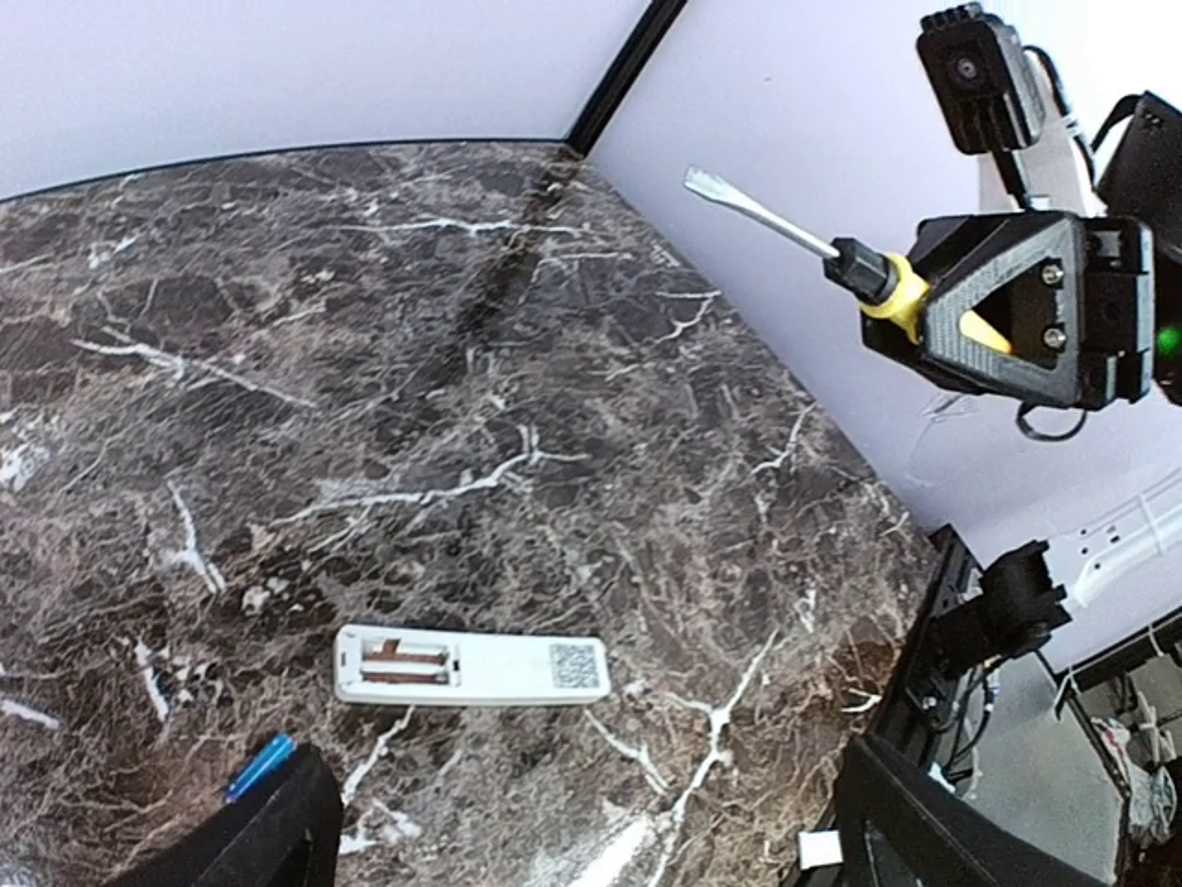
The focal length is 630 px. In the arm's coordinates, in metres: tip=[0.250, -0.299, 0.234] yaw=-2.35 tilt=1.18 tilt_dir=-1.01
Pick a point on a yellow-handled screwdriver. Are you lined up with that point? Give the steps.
Yellow-handled screwdriver: at (883, 285)
Spot straight below the gripper: (354, 840)
Gap right in the image ≈ 0.061 m
Gap up in the image ≈ 0.110 m
Image right, in the arm's axes = (cos(yaw), sin(yaw)) = (cos(-2.35), sin(-2.35)) = (-0.703, -0.711)
Image up, in the arm's axes = (-sin(yaw), cos(yaw)) = (0.711, -0.703)
Move = gap right * image right + gap up * image up = 0.061 * (-0.703, -0.711) + 0.110 * (0.711, -0.703) = (0.035, -0.121) m
Target = tip + move = (0.250, -0.299) + (0.035, -0.121) = (0.285, -0.420) m
Distance to move = sqrt(0.035^2 + (-0.121)^2) = 0.126 m
Lined up (within 0.02 m)? 0.126 >= 0.02, so no
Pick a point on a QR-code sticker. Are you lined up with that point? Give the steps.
QR-code sticker: at (573, 660)
Spot straight below the gripper: (354, 840)
Gap right in the image ≈ 0.104 m
Gap up in the image ≈ 0.108 m
Image right, in the arm's axes = (cos(yaw), sin(yaw)) = (cos(-2.35), sin(-2.35)) = (-0.703, -0.711)
Image up, in the arm's axes = (-sin(yaw), cos(yaw)) = (0.711, -0.703)
Move = gap right * image right + gap up * image up = 0.104 * (-0.703, -0.711) + 0.108 * (0.711, -0.703) = (0.004, -0.150) m
Target = tip + move = (0.250, -0.299) + (0.004, -0.150) = (0.254, -0.449) m
Distance to move = sqrt(0.004^2 + (-0.150)^2) = 0.150 m
Lined up (within 0.02 m)? 0.150 >= 0.02, so no
